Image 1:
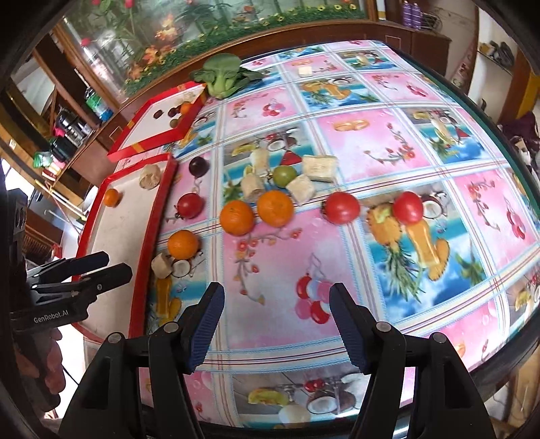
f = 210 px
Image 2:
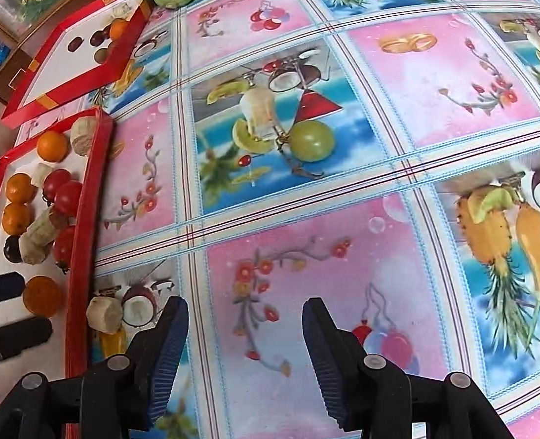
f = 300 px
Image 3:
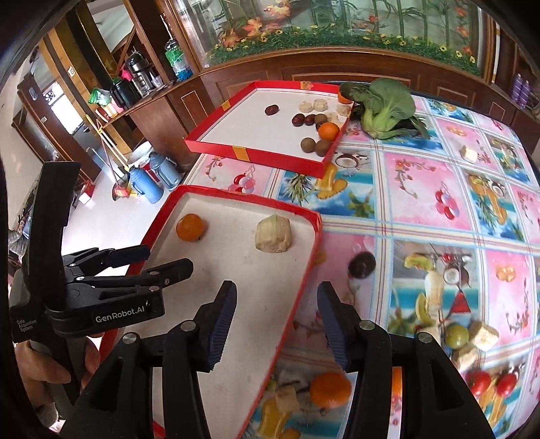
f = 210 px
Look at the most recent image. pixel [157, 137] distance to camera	1.24 metres
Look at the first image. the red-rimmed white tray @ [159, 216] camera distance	0.25 metres
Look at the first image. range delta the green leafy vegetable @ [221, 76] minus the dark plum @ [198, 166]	0.07 metres
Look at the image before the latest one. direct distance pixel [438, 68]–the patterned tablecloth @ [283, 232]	0.17 metres
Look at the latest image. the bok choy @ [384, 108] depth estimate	0.24 metres
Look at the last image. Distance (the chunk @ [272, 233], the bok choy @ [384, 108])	0.25 metres
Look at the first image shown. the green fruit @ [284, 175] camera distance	0.22 metres
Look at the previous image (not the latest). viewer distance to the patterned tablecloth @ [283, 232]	0.18 metres
